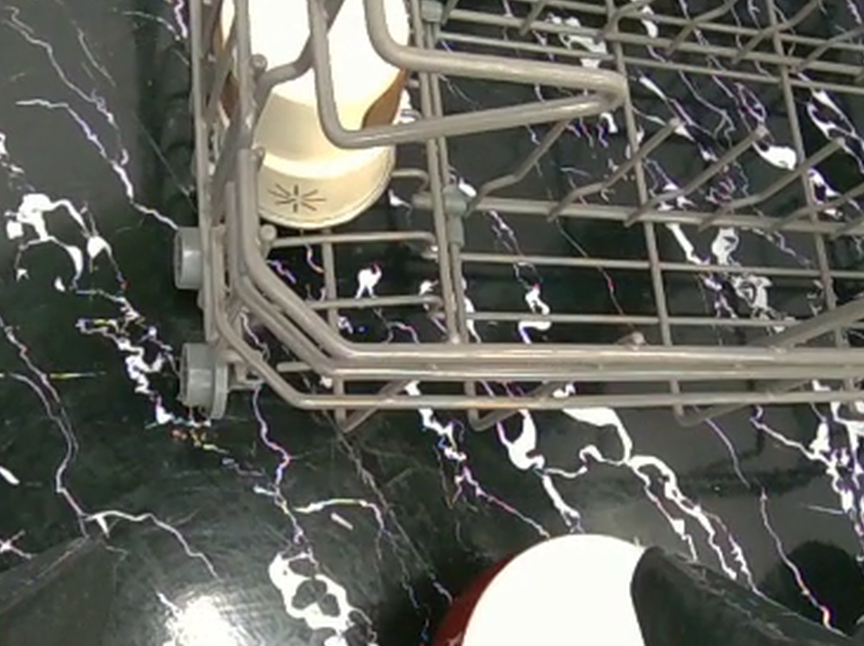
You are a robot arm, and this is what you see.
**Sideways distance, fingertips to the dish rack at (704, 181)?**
Just about 0.178 metres to the right.

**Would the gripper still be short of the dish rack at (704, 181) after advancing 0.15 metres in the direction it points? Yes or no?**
yes

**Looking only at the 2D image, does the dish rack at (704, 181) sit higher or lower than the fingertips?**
In the 2D image, the dish rack at (704, 181) appears higher than the fingertips.

